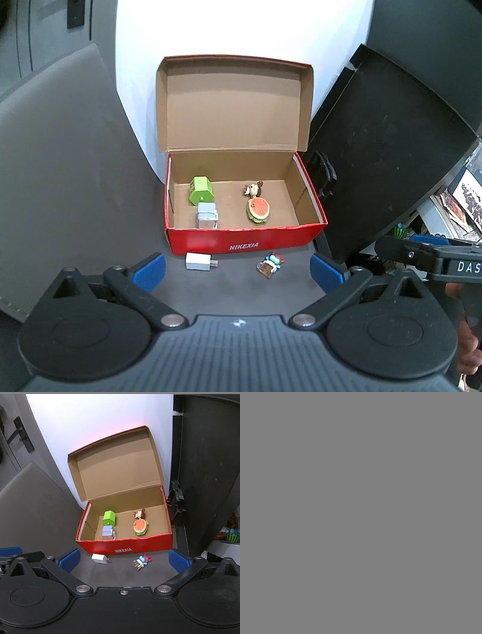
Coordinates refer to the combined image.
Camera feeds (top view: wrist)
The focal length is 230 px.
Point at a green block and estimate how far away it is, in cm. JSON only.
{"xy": [201, 189], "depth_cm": 51.3}
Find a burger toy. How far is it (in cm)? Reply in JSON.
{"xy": [258, 210], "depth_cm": 52.1}
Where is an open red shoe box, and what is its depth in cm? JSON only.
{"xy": [241, 240], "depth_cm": 43.1}
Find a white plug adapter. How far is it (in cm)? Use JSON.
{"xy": [199, 261], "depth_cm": 42.3}
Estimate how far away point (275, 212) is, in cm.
56.5
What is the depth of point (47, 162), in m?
0.174
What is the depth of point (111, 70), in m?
0.402
